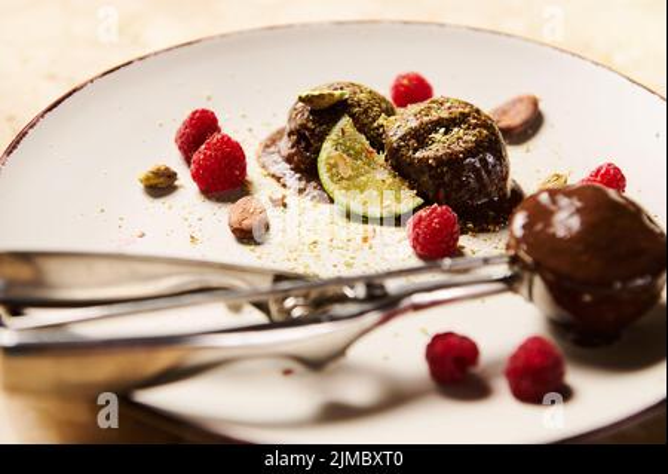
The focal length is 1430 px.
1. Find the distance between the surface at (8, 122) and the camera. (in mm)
Close to 634mm.
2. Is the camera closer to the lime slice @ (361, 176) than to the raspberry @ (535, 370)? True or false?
False.
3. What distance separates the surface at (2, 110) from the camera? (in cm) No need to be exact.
About 64cm.
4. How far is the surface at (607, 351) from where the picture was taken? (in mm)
Close to 468mm.
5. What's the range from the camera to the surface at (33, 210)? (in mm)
It's about 534mm away.
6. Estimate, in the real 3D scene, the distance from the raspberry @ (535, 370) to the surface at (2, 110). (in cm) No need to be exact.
Just about 30cm.
